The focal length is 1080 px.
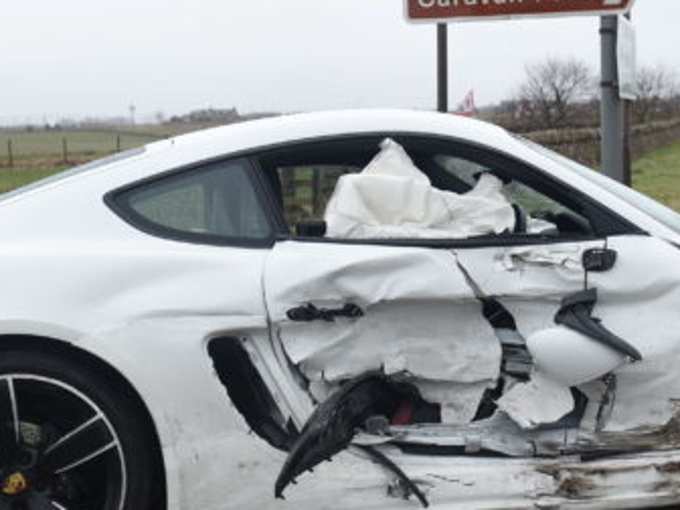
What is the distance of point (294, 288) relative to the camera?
130 inches

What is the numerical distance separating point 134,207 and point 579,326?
4.73 ft

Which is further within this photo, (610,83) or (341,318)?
(610,83)

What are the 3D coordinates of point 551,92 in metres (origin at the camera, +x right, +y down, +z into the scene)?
(5.32, -4.09, 26.63)

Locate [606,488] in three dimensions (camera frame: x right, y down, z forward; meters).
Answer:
(0.81, 0.70, 3.35)

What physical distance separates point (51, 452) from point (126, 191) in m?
0.82

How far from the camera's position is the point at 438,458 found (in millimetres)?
3363

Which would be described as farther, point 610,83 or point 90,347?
point 610,83

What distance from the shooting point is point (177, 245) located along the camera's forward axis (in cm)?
336

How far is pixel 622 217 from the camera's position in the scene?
3.46 m

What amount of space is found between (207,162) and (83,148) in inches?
1645

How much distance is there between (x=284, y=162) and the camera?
360cm

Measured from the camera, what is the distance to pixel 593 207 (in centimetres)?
346

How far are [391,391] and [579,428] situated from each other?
0.60 m

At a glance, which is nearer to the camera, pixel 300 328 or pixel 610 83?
pixel 300 328

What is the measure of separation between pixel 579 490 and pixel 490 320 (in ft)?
1.87

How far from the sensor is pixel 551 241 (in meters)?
3.42

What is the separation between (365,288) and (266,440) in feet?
1.76

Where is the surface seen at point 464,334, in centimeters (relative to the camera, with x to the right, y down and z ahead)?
(39, 25, 342)

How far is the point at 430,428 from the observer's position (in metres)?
3.46

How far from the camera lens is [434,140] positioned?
364 cm
